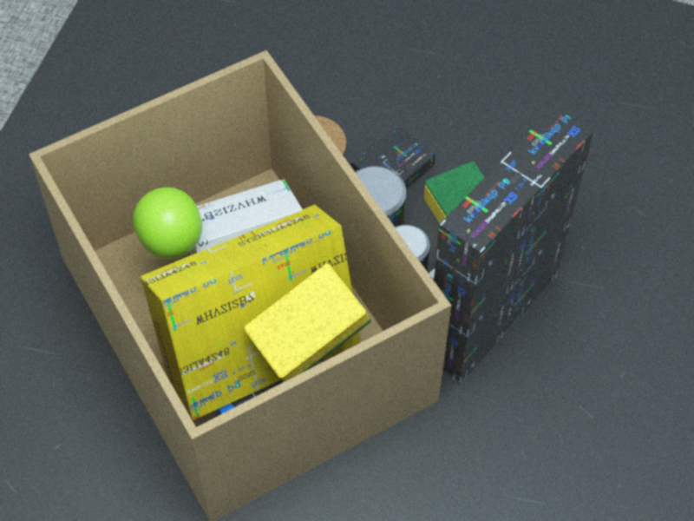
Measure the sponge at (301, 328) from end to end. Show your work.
True size ~ 11.4 cm
Edge pixels: (265, 357), (350, 291)
Apparent size = sqrt((350 - 265)**2 + (357 - 291)**2) = 108 px
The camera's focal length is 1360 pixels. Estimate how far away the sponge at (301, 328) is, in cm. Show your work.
Distance = focal length * true size / apparent size = 1360 * 11.4 / 108 = 143.6 cm
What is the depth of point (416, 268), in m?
1.43
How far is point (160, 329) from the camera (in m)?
1.46
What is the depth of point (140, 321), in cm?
164.9
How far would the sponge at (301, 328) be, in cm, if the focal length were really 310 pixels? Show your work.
Distance = focal length * true size / apparent size = 310 * 11.4 / 108 = 32.7 cm
